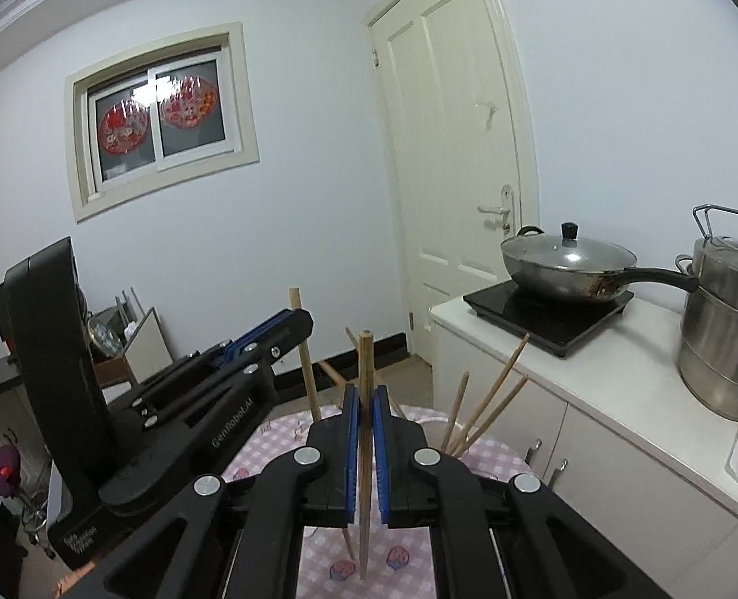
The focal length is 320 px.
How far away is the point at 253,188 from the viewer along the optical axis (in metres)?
1.484

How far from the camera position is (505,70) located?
78.6cm

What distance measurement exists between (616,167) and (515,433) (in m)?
0.706

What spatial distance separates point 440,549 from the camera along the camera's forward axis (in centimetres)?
5.2

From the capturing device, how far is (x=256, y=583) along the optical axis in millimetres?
37

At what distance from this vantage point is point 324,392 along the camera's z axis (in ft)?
5.864

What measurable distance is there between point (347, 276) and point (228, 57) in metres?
1.461

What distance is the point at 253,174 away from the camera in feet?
4.792

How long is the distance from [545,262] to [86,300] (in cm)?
195.1

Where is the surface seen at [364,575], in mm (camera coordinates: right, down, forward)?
(-3, 241, 206)

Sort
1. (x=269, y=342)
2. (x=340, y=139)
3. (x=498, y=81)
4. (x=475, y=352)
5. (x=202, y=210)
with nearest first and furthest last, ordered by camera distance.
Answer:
(x=269, y=342)
(x=475, y=352)
(x=498, y=81)
(x=202, y=210)
(x=340, y=139)

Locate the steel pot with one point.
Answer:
[733,334]

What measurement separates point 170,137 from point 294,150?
26.95 inches

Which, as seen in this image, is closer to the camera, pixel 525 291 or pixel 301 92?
pixel 525 291

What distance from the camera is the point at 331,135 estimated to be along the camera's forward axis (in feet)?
5.082

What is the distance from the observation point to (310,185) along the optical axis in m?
1.588

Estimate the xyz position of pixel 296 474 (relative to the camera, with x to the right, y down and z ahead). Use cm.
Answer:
(-1.8, 4.3, 6.9)
